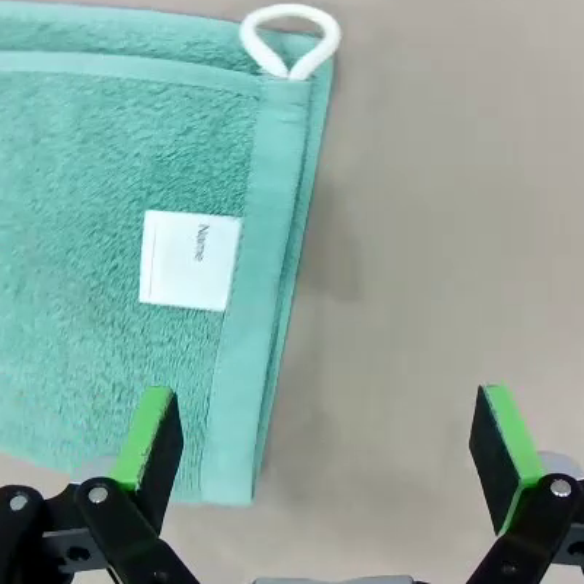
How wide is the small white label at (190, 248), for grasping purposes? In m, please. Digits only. 0.034
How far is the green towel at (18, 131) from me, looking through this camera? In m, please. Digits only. 0.176
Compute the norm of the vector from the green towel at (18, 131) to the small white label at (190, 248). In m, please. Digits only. 0.081
